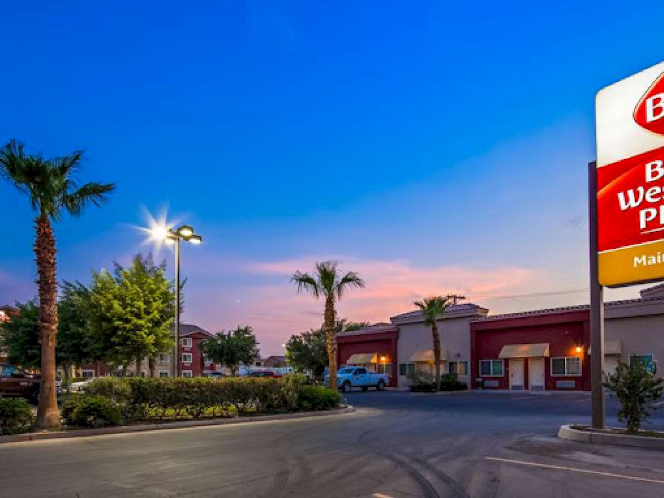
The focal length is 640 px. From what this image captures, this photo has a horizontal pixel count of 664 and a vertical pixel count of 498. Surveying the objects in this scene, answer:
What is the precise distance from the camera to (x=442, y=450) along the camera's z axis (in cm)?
1294

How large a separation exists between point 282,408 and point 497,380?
89.7 feet

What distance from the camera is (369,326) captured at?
61.0 metres

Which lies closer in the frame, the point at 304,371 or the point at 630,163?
the point at 630,163

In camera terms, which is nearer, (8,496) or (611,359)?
(8,496)

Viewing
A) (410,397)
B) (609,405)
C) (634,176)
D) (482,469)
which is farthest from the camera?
(410,397)

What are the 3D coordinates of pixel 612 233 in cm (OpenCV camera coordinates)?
(680, -37, 1554)

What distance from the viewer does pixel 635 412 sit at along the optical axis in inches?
578

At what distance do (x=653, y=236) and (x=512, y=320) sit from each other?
1245 inches

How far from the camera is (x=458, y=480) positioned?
9595 millimetres

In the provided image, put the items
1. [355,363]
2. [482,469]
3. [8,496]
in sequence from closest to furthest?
[8,496], [482,469], [355,363]

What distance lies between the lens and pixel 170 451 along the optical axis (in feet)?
42.8

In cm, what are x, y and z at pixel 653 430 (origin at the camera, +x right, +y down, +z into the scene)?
(808, 456, 1614)

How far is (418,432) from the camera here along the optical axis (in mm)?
16828

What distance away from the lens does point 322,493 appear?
866 centimetres

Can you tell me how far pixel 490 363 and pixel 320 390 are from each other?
26031 millimetres

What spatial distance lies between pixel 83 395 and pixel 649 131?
52.8 ft

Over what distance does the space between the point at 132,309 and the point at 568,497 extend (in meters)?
19.3

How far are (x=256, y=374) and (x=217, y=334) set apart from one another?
6.94 m

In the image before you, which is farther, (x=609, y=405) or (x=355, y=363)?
(x=355, y=363)

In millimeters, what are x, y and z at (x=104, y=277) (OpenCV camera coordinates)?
(-8847, 1115, 24699)

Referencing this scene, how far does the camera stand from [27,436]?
15249mm

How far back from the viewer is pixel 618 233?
50.6 feet
